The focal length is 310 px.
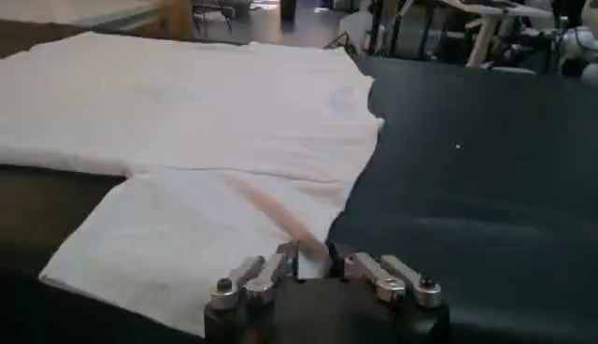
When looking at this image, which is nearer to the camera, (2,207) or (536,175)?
(2,207)

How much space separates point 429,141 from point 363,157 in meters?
0.089

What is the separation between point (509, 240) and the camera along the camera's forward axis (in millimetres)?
233

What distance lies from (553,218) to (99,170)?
1.320 feet

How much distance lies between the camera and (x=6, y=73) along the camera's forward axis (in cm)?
40.0

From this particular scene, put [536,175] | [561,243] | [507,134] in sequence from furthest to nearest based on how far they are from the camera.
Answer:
[507,134], [536,175], [561,243]

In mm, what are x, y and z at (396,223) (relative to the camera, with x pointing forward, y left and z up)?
(244, -76, -38)

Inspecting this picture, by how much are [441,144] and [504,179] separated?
0.238 ft

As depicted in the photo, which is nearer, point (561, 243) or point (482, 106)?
point (561, 243)

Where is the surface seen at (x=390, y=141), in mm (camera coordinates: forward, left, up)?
(341, -99, 39)

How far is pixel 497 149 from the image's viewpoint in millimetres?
339

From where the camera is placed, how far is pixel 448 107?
41.6cm

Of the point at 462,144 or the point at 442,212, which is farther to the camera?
the point at 462,144

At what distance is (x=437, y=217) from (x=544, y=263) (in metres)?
0.077

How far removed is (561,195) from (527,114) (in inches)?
7.13

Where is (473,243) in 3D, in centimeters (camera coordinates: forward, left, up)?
(23.0, -13.1, -5.1)

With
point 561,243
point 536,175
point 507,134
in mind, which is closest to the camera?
point 561,243

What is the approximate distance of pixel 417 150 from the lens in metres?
0.331

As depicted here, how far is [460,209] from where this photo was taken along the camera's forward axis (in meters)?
0.259

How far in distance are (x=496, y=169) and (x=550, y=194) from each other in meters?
0.050

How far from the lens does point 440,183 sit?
0.941 ft

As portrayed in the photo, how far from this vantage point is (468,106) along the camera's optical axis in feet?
1.383

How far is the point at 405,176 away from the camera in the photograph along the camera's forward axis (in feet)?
0.961
